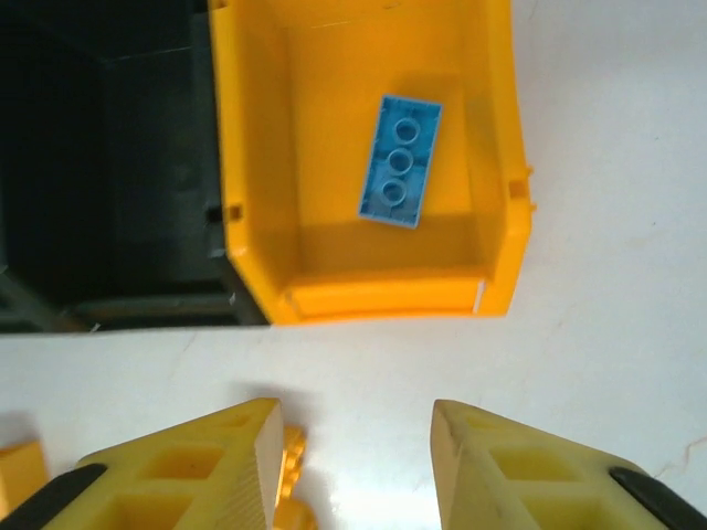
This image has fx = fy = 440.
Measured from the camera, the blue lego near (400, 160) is 22.6 cm away.
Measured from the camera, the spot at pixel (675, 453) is 23.0 cm away.
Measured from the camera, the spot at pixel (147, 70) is 26.7 cm away.
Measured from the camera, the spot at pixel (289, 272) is 23.0 cm away.
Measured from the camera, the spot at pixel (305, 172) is 25.1 cm away.
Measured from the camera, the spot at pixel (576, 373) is 23.7 cm away.
